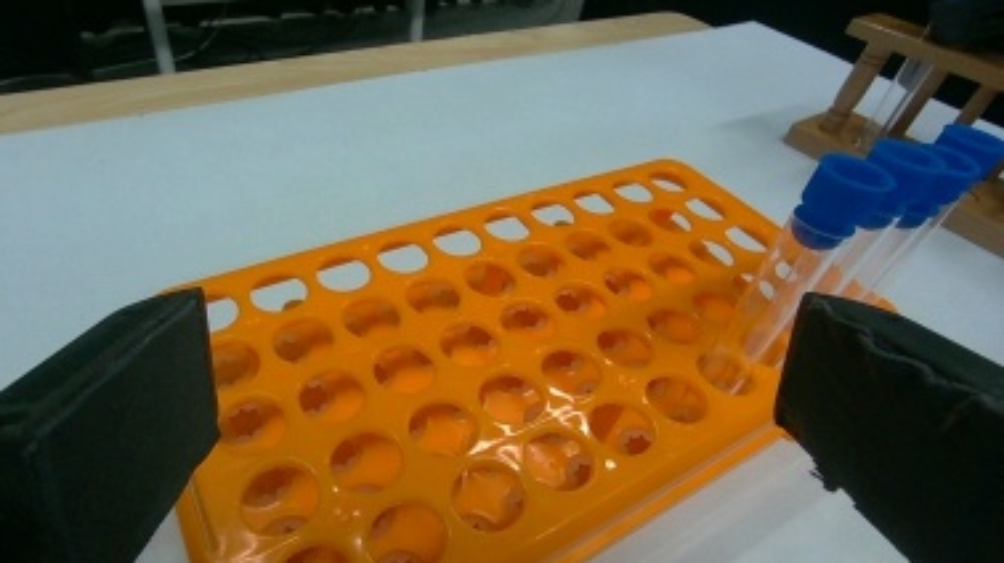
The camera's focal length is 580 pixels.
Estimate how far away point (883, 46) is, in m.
0.344
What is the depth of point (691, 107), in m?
0.437
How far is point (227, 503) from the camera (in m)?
0.136
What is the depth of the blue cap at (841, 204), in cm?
13.3
